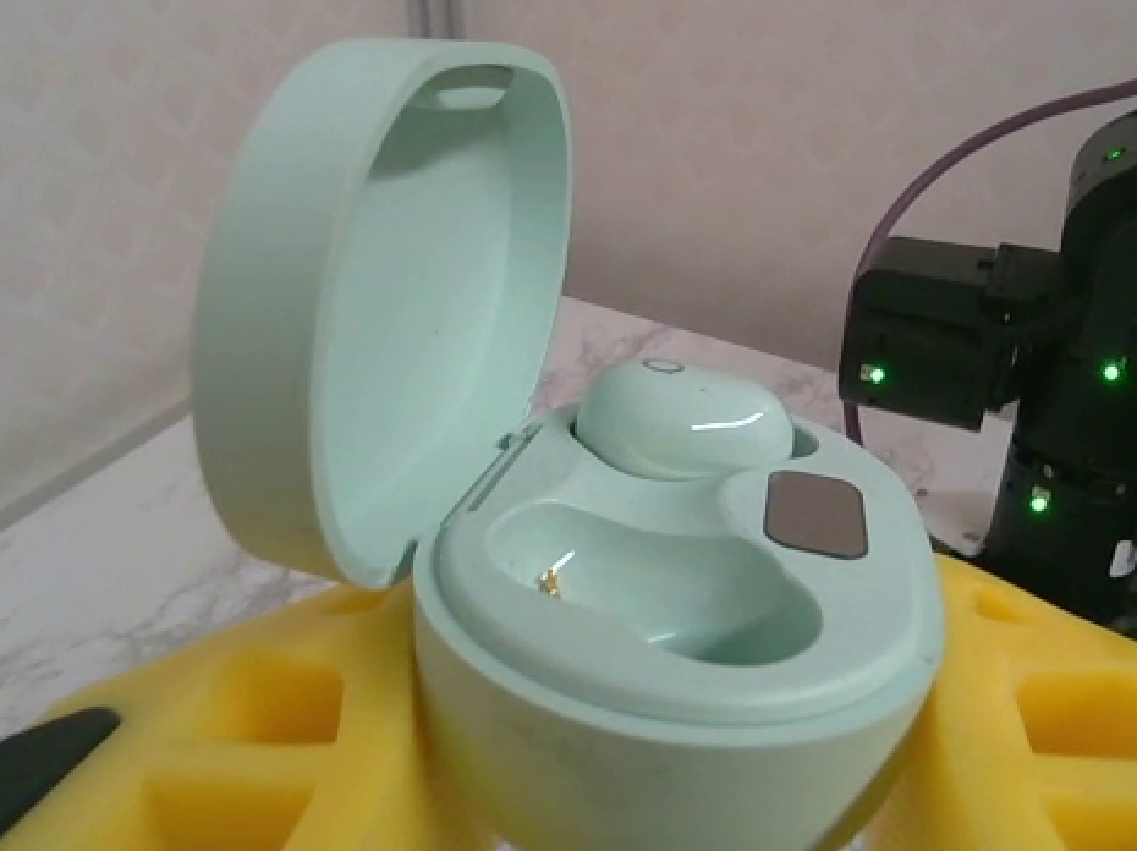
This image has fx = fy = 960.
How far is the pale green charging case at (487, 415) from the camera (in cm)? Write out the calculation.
Physical size: about 5.8 cm
Edges: (250, 132), (842, 838)
Size in pixels = sqrt((842 - 250)^2 + (838 - 132)^2) = 921 px
Distance from the camera = focal length * physical size / size in pixels = 960 * 5.8 / 921 = 6.0 cm
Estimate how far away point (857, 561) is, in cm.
7.3
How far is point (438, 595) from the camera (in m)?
0.07
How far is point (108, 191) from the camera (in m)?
0.59
